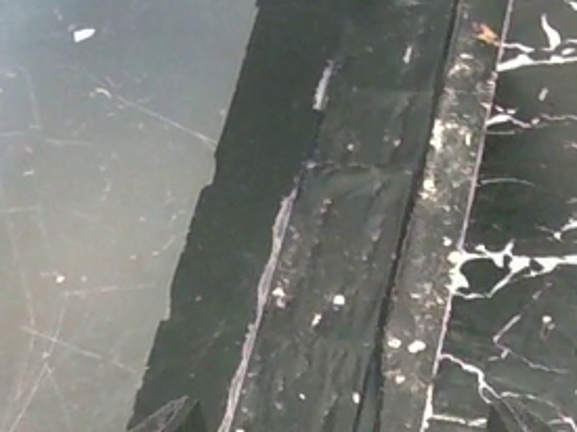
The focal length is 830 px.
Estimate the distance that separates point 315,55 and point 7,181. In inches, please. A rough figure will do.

8 in.

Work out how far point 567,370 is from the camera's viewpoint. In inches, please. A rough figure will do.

14 in.

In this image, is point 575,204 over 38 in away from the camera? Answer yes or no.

No.

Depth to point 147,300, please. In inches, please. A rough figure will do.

18 in.

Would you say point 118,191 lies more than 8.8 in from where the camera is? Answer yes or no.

Yes.

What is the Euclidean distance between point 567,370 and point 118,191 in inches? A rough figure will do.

11 in.

